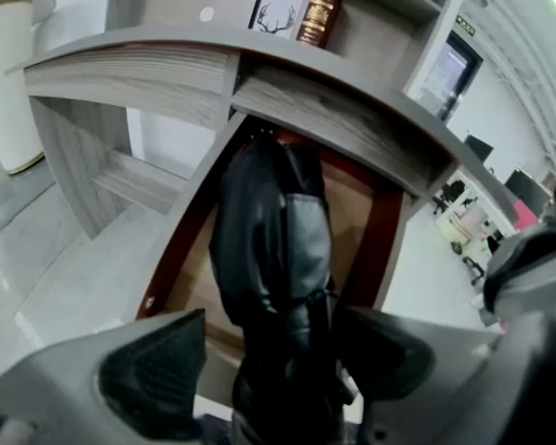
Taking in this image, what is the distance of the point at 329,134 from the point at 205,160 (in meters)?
0.11

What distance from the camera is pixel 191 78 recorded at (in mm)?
124

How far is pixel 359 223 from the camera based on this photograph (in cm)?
22.4

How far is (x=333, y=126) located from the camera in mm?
142

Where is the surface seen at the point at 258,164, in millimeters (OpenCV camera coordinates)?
(-13, -38, 112)

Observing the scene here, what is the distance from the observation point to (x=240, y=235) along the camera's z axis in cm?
10.9

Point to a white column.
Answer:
(4, 70)

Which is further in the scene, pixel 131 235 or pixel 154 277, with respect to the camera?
pixel 131 235

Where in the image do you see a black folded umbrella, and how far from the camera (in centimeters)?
(278,255), 10.3 centimeters

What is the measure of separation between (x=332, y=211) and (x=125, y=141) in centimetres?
85.0

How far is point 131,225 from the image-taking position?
0.66m

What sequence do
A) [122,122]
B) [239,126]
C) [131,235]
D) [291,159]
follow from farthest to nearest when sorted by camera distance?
[131,235] → [122,122] → [239,126] → [291,159]

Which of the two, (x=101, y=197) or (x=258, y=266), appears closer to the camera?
(x=258, y=266)

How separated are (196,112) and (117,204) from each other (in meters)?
0.81

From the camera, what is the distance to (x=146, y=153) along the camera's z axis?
2.129ft

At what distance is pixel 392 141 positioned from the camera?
14.5cm

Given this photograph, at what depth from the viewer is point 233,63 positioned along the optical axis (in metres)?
0.11

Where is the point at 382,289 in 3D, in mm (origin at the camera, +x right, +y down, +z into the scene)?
(97, 61, 145)

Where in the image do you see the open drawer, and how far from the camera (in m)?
(364, 219), 0.225 m

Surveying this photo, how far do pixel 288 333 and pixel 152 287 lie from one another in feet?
0.36
